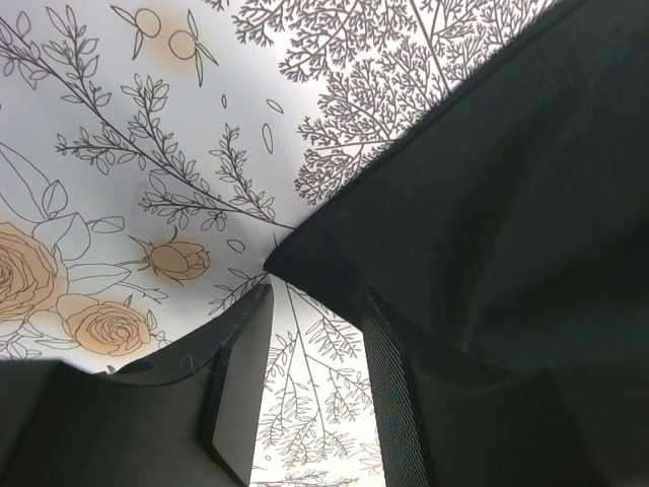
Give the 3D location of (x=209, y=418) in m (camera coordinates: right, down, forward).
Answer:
(-0.019, 0.030, 0.068)

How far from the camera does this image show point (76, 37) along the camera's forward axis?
0.095m

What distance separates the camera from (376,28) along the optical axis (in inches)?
4.29

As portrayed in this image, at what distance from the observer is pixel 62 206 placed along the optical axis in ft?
0.381

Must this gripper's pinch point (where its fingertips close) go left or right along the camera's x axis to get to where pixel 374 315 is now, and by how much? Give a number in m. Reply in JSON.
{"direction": "right", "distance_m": 0.018}

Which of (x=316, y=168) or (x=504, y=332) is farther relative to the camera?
(x=504, y=332)

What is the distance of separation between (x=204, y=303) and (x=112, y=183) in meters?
0.054

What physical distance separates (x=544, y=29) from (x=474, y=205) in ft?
0.194

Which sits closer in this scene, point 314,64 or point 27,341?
point 314,64

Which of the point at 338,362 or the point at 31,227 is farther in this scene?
the point at 338,362

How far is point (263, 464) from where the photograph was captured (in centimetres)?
21.4

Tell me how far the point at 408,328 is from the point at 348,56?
7.6 centimetres

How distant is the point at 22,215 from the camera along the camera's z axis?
0.115 m

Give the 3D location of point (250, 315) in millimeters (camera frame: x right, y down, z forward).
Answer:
(-18, 19, 111)

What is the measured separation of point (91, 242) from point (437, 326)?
0.142 metres

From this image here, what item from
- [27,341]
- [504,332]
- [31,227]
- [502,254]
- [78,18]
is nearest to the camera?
[78,18]

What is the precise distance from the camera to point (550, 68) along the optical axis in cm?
12.6

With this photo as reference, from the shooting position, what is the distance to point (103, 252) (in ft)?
0.417

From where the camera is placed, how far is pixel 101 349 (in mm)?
148

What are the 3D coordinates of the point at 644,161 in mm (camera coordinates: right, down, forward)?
(129, -33, 154)

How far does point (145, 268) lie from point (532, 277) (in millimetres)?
159

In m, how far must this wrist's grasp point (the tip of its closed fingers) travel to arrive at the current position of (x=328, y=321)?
0.022

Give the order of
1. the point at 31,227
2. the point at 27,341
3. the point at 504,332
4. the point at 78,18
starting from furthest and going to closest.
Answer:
the point at 504,332
the point at 27,341
the point at 31,227
the point at 78,18

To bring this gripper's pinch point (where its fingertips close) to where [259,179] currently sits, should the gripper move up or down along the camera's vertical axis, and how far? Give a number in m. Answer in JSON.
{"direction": "up", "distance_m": 0.039}

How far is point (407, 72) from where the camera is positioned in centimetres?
11.7

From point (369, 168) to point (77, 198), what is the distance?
9.0 centimetres

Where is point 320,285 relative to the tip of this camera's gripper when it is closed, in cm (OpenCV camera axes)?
(0.3, -0.3, 0.4)
